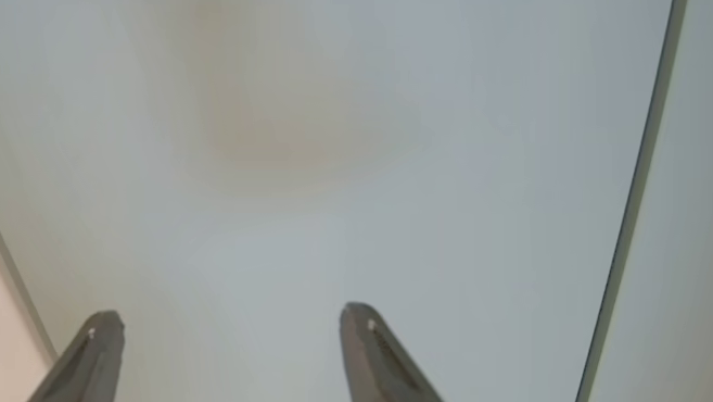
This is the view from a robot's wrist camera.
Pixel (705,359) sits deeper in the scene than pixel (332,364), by 4 inches.
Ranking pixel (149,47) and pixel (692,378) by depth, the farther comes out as pixel (692,378).
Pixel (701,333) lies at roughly 19 inches from the camera.
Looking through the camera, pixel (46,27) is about 10 inches away.
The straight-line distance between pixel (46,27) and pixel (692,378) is 23 inches.
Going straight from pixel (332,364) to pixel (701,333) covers 12 inches.
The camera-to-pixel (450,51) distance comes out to 13 inches.
